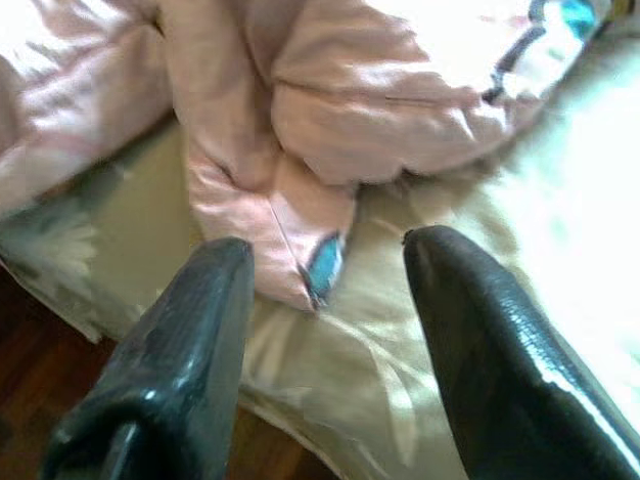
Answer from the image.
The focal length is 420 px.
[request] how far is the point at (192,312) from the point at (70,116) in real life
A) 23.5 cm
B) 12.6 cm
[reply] A)
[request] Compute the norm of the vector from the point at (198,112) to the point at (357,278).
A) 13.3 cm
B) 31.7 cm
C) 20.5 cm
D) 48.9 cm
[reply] A)
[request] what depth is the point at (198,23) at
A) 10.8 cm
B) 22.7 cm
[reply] B)
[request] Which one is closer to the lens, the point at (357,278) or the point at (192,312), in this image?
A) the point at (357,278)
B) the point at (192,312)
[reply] B)
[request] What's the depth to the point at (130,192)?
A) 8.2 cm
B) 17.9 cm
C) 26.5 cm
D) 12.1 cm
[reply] C)
